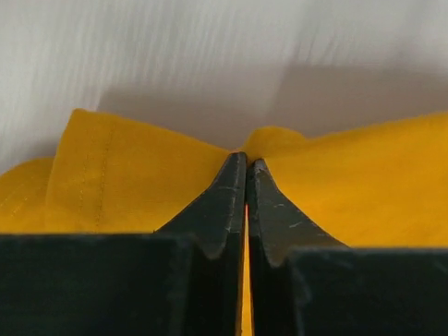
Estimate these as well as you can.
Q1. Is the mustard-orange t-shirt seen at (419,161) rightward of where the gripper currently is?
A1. Yes.

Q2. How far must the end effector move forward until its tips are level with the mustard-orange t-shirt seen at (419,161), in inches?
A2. About 1.5 in.

